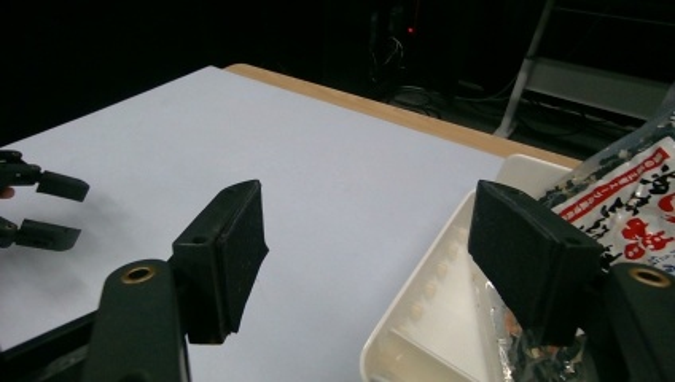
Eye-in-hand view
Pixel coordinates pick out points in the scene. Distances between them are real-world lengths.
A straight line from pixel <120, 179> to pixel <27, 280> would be 15.1cm long.
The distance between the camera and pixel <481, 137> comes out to 52.1cm.
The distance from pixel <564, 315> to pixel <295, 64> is 173.5cm.
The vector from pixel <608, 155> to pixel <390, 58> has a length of 177.6cm.
